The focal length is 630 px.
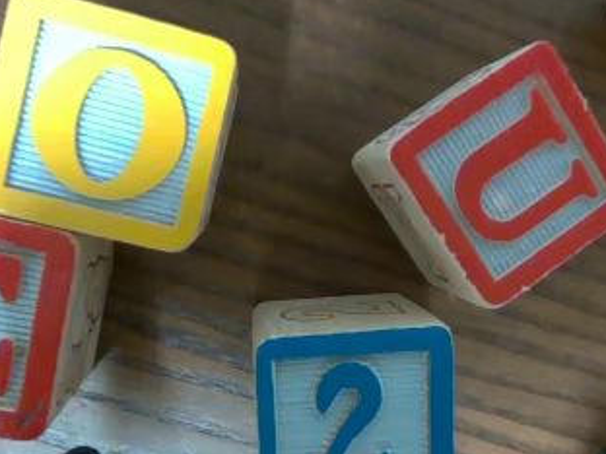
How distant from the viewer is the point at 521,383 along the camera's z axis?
125 millimetres

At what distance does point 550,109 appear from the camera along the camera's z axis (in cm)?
9.1

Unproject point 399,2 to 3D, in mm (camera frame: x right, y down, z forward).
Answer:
(18, -41, 118)

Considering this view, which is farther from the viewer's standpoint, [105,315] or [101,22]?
[105,315]

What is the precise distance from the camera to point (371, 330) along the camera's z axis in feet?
0.29

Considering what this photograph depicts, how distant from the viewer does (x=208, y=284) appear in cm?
11.8

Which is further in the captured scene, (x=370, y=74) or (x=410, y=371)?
(x=370, y=74)

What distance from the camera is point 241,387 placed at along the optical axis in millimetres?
119

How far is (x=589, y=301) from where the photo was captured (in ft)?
0.41

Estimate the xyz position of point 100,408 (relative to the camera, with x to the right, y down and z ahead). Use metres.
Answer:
(-0.037, 0.034, 0.117)

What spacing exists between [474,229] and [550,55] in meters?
0.03

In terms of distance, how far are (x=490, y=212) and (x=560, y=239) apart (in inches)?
0.47

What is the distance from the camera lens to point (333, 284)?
12.0 cm

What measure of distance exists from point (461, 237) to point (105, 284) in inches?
2.46

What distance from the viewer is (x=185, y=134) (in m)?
0.09

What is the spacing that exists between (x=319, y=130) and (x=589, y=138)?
4.7 cm

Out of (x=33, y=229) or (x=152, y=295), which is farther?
(x=152, y=295)

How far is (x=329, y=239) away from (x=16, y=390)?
58mm

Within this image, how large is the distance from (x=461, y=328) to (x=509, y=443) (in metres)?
0.03

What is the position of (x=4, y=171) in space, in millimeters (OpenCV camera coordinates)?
(-38, -7, 84)

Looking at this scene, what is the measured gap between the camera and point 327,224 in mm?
119
